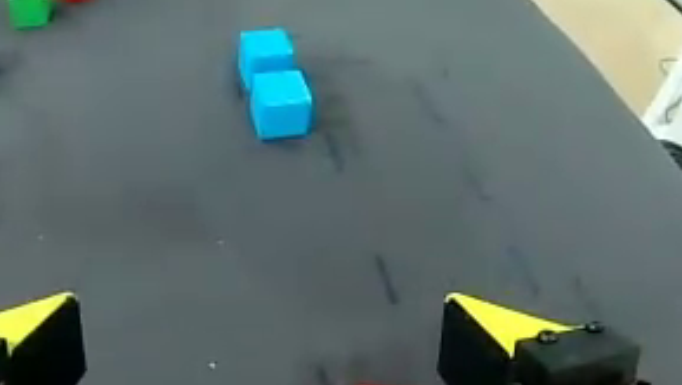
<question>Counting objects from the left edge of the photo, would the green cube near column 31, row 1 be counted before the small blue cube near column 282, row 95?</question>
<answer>yes</answer>
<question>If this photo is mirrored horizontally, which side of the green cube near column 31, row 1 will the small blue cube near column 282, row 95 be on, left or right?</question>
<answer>left</answer>
